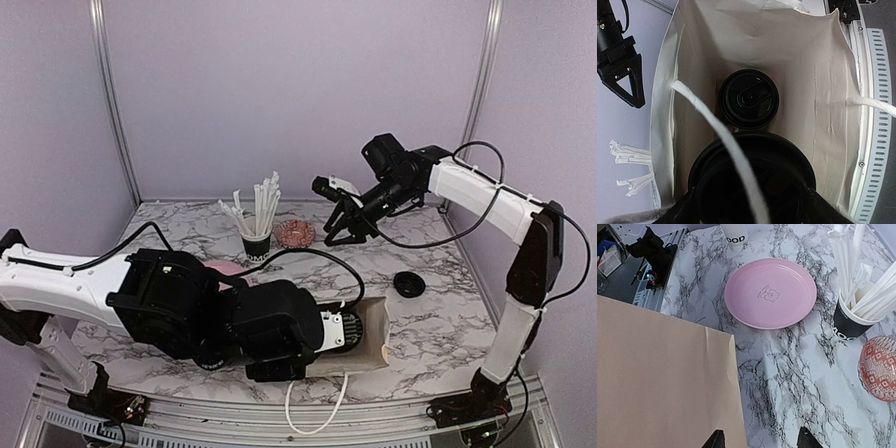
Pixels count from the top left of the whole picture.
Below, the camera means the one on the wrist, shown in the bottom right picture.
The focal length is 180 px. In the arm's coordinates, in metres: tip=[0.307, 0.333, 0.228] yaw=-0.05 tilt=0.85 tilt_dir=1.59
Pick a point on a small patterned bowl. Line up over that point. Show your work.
Small patterned bowl: pixel (886, 368)
Spot straight below the gripper: (770, 425)
Offset right in the picture ≈ 0.235 m
Offset up in the picture ≈ 0.084 m
Picture right, in the arm's axes = (cos(yaw), sin(yaw)) = (cos(-0.05), sin(-0.05)) = (0.999, -0.050)
Picture up, in the arm's axes = (-sin(yaw), cos(yaw)) = (0.050, 0.999)
Move = offset right × picture right + offset up × picture up = 0.235 × (0.999, -0.050) + 0.084 × (0.050, 0.999) = (0.239, 0.072) m
New position = tip + move = (0.307, 0.333) + (0.239, 0.072) = (0.546, 0.405) m
Length of the move = √(0.239² + 0.072²) = 0.250 m
Lined up before the move (within 0.02 m)? 0.250 ≥ 0.02, so no
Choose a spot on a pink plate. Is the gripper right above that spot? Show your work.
Pink plate: pixel (770, 292)
Spot straight below the gripper: (770, 425)
Offset right in the picture ≈ 0.010 m
Offset up in the picture ≈ 0.274 m
Picture right, in the arm's axes = (cos(yaw), sin(yaw)) = (cos(-0.05), sin(-0.05)) = (0.999, -0.050)
Picture up, in the arm's axes = (-sin(yaw), cos(yaw)) = (0.050, 0.999)
Move = offset right × picture right + offset up × picture up = 0.010 × (0.999, -0.050) + 0.274 × (0.050, 0.999) = (0.024, 0.273) m
New position = tip + move = (0.307, 0.333) + (0.024, 0.273) = (0.331, 0.606) m
Length of the move = √(0.024² + 0.273²) = 0.274 m
Lined up (within 0.02 m)? 0.274 ≥ 0.02, so no
